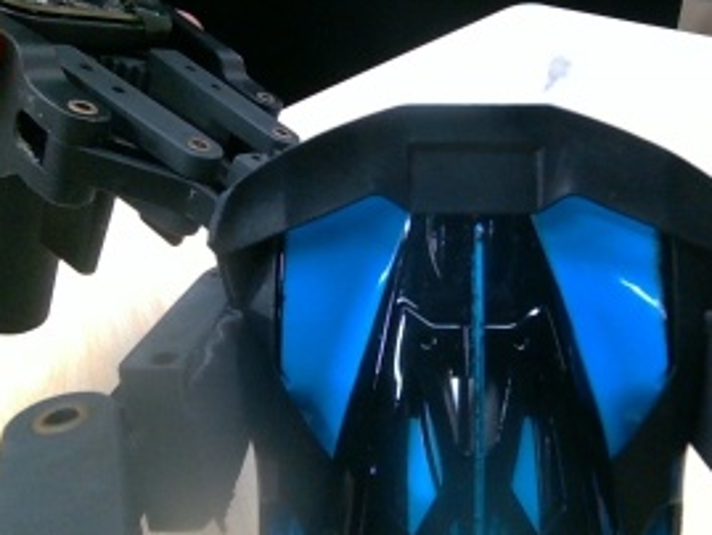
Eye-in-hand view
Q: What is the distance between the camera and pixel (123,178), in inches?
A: Approximately 4.7 inches
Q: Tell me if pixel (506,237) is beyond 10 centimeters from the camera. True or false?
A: False
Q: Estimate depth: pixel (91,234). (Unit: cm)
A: Approximately 14.5 centimeters
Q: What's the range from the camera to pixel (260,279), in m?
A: Approximately 0.074 meters
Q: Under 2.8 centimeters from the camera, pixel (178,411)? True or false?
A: False
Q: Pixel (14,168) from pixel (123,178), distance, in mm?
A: Approximately 23 millimeters
